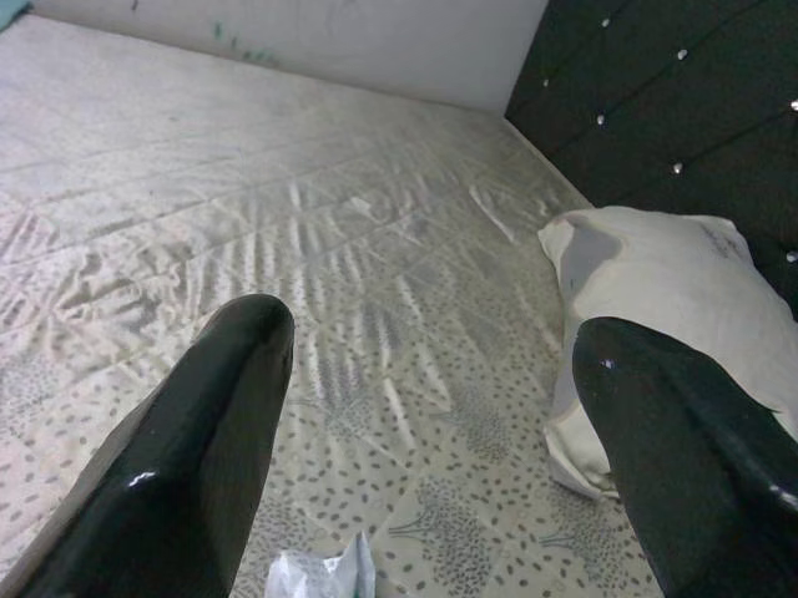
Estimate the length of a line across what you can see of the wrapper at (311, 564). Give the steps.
True size ≈ 7.6 cm
Endpoints: (269, 564), (373, 564)
Size in the image = 373 − 269 = 104 px
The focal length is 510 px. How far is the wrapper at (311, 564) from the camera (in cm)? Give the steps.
Distance = focal length × true size / size in the image = 510 × 7.6 / 104 = 37.3 cm
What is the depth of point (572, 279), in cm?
74.0
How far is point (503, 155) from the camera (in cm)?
126.4
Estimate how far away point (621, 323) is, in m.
0.097
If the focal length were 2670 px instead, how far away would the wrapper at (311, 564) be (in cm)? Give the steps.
Distance = focal length × true size / size in the image = 2670 × 7.6 / 104 = 195.1 cm
